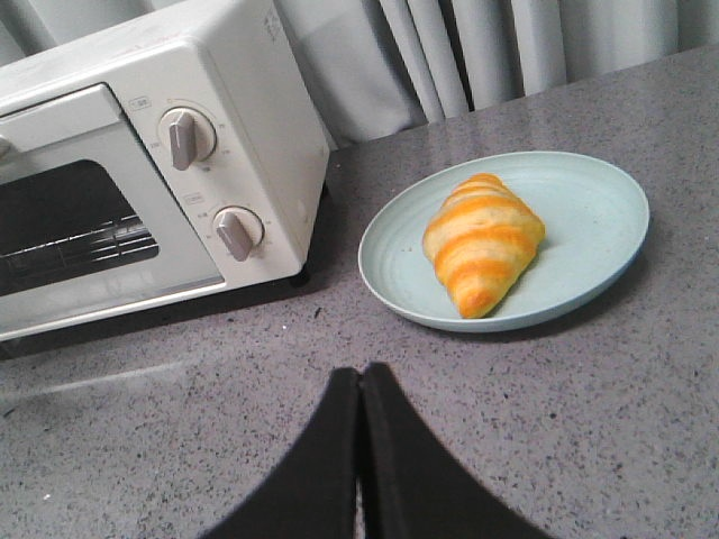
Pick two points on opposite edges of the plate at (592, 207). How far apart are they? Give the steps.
Real size ≈ 19.1 cm
Edges: (362, 274), (648, 210)
Apparent size = √((648 − 362)² + (274 − 210)²) = 293 px
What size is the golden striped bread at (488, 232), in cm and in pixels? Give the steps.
Real size ≈ 7.5 cm
Edges: (441, 282), (519, 200)
Apparent size = √((519 − 441)² + (282 − 200)²) = 113 px
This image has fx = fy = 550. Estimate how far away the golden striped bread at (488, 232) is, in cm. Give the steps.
Distance from the camera = focal length × real size ÷ apparent size = 550 × 7.5 ÷ 113 = 36.5 cm
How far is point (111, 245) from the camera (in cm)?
43.7
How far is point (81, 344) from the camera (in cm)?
48.6
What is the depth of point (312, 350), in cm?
38.2
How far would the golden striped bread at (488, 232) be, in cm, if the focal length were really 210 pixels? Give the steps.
Distance from the camera = focal length × real size ÷ apparent size = 210 × 7.5 ÷ 113 = 13.9 cm
